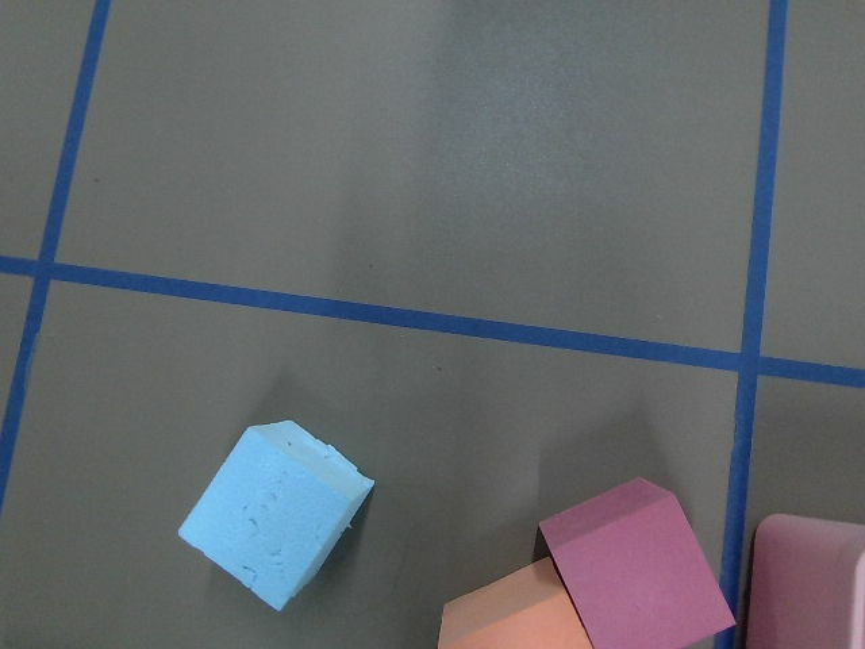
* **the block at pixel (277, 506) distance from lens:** 27.5 cm
